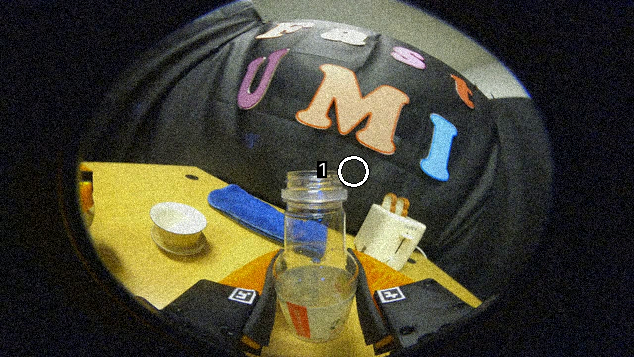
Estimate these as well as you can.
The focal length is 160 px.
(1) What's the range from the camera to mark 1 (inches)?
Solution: Around 20.9 in.
